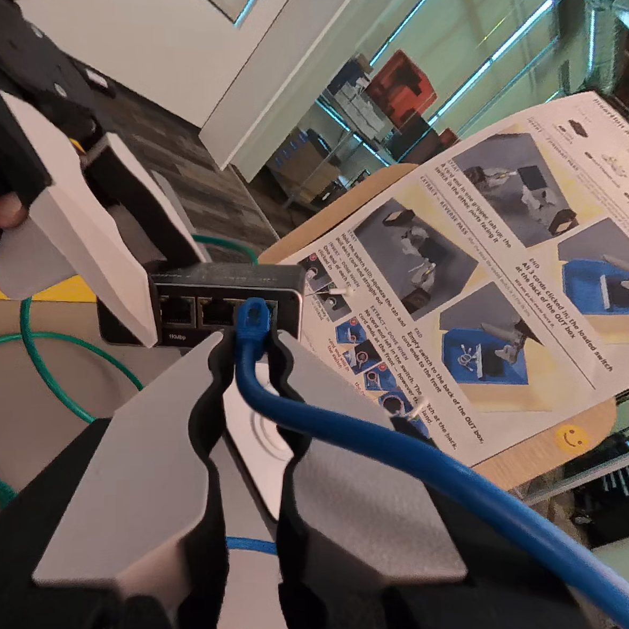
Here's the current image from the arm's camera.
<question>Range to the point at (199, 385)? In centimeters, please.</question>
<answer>Roughly 10.3 cm.</answer>
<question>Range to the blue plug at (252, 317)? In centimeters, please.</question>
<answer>Roughly 14.1 cm.</answer>
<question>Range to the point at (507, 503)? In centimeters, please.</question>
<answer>Roughly 6.7 cm.</answer>
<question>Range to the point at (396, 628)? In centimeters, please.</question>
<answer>Roughly 5.8 cm.</answer>
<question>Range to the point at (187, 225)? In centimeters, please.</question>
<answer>Roughly 75.3 cm.</answer>
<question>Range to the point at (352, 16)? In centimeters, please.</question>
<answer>Roughly 333.5 cm.</answer>
